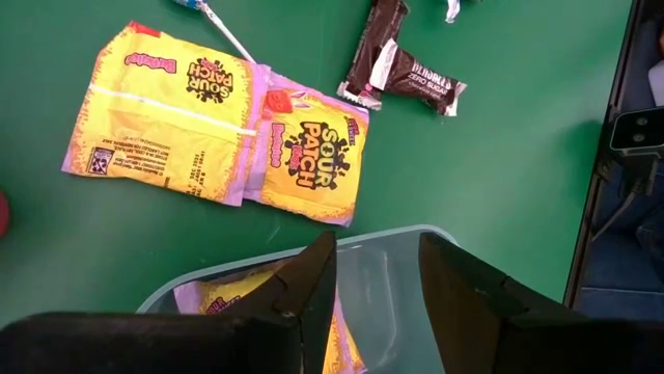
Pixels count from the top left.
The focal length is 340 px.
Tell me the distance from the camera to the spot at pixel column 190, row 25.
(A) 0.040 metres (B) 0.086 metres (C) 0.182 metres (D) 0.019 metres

C

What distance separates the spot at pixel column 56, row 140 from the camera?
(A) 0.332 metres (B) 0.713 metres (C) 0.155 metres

C

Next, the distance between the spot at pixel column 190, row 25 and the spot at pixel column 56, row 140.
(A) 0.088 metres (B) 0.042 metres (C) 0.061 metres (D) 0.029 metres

A

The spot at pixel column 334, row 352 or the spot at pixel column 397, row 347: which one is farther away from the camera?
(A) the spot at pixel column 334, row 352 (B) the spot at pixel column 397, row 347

B

